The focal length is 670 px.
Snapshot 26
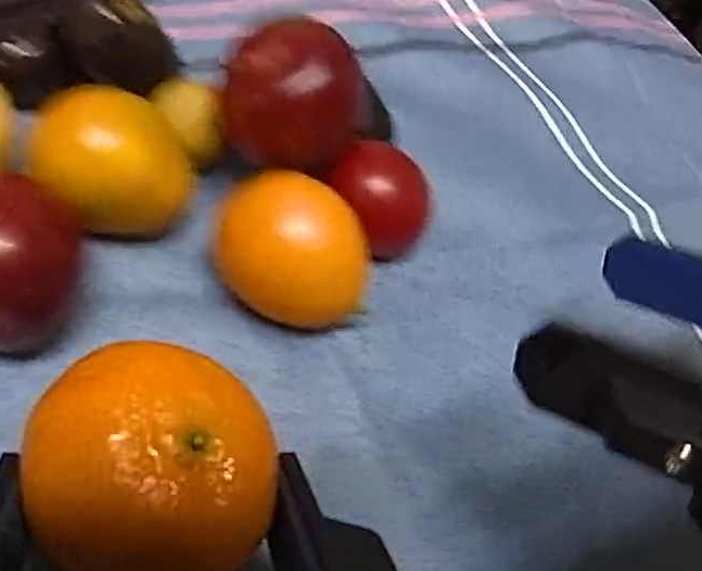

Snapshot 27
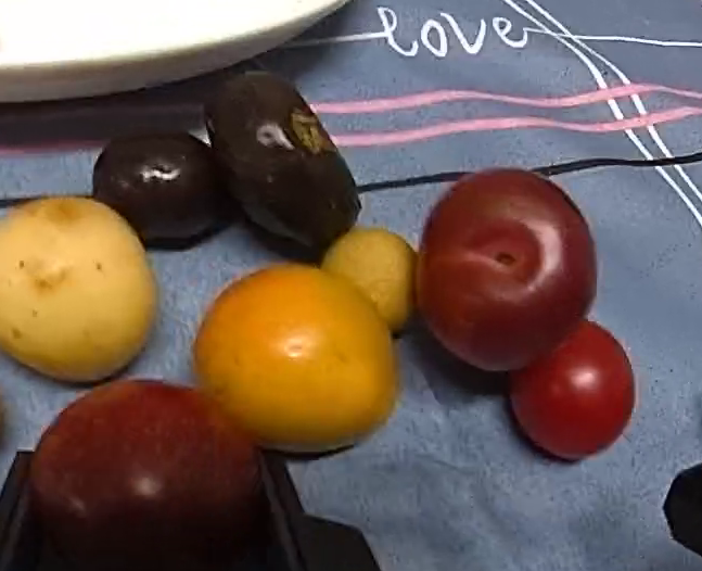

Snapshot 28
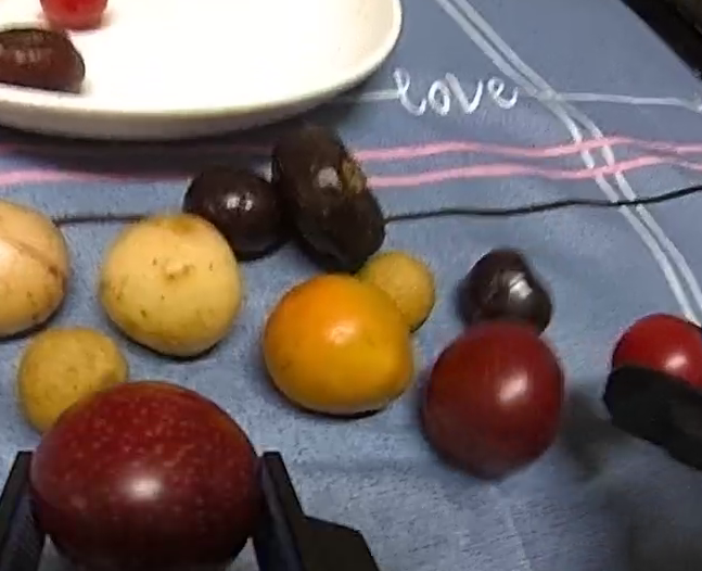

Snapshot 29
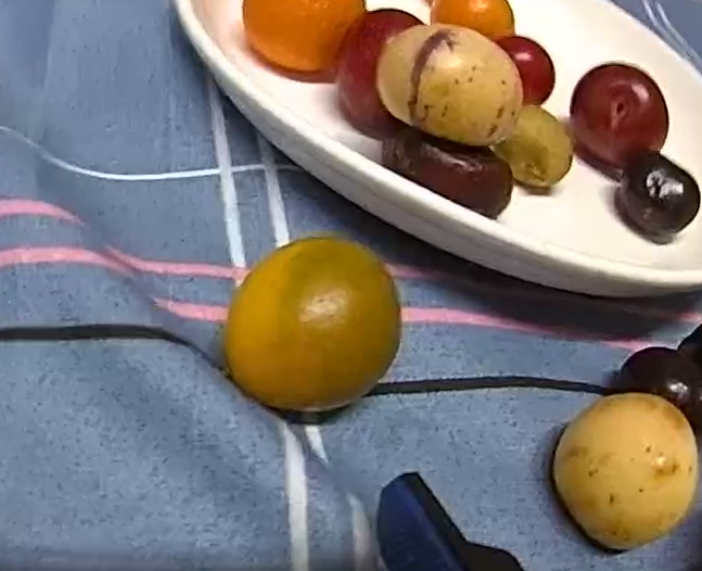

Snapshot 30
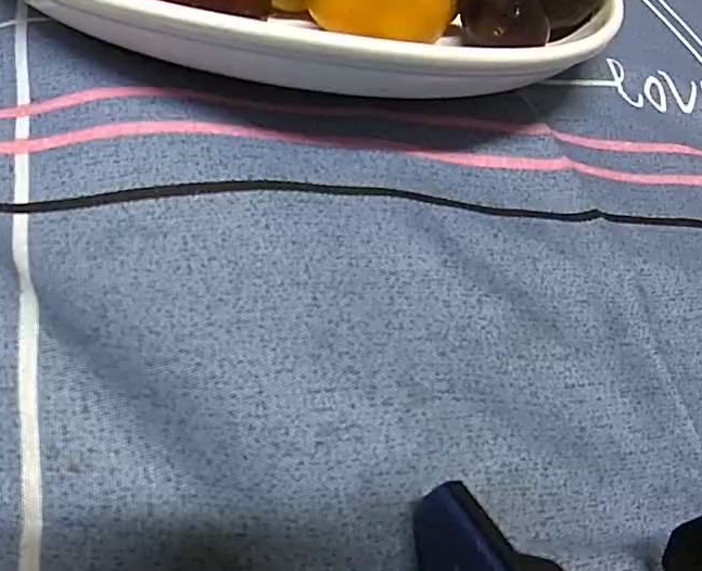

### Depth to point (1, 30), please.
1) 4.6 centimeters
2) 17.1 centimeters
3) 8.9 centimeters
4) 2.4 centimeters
2

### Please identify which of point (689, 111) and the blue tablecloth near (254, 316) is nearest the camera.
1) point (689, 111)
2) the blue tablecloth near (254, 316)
2

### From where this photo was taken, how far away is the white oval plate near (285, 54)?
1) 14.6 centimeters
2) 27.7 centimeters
1

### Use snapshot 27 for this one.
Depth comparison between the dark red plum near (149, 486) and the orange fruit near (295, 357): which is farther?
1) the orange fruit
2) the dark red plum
1

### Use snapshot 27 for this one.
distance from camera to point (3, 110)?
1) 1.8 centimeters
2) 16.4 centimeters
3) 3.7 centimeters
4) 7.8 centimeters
2

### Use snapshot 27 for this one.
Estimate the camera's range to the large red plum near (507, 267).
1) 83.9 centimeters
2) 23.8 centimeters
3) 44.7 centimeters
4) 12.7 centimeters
4

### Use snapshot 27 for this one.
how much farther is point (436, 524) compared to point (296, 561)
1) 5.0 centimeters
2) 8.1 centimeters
1

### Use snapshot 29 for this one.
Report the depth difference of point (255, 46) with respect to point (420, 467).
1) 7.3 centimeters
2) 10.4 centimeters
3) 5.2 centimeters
1

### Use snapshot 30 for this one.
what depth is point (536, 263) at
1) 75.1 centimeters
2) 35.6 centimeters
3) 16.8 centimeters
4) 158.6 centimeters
3

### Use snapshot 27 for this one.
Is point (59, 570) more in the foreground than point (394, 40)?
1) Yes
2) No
1

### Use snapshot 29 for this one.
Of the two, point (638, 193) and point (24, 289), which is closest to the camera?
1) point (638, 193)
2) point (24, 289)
2

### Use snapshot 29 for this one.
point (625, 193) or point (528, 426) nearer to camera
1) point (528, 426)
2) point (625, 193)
1

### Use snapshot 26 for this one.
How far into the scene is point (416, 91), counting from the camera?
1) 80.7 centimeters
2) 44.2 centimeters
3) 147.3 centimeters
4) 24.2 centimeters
4

